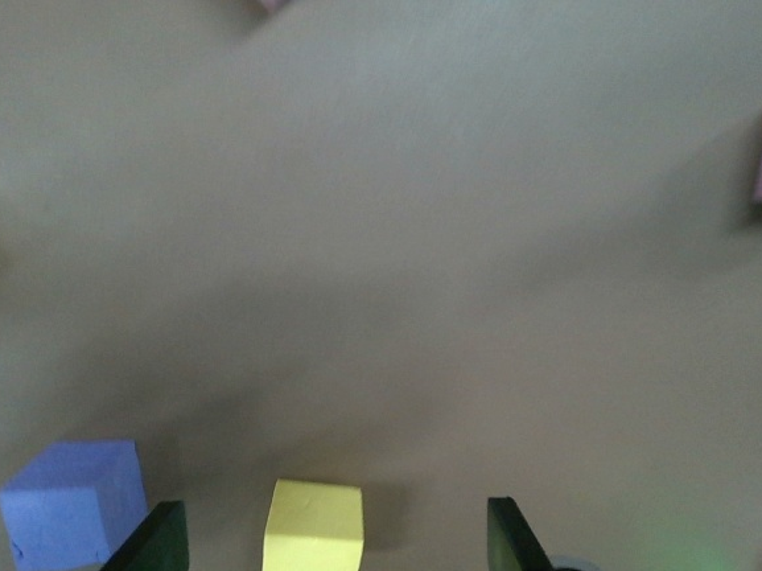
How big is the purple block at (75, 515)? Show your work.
Actual size: about 8.3 cm
Edges: (61, 443), (85, 565)
Apparent size = sqrt((85 - 61)^2 + (565 - 443)^2) = 124 px
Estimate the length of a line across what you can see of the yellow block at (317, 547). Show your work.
Actual size: about 6.1 cm
Edges: (264, 543), (361, 551)
Apparent size = sqrt((361 - 264)^2 + (551 - 543)^2) = 97 px
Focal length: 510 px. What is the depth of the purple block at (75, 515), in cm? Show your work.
Depth = focal length * actual size / apparent size = 510 * 8.3 / 124 = 34.1 cm
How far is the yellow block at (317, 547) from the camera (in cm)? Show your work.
Depth = focal length * actual size / apparent size = 510 * 6.1 / 97 = 32.1 cm
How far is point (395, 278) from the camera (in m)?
0.333
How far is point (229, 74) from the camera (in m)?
0.297
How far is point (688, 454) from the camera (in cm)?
37.6
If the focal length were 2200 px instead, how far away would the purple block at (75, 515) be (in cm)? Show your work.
Depth = focal length * actual size / apparent size = 2200 * 8.3 / 124 = 147.3 cm
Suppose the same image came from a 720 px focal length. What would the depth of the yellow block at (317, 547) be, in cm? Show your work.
Depth = focal length * actual size / apparent size = 720 * 6.1 / 97 = 45.3 cm
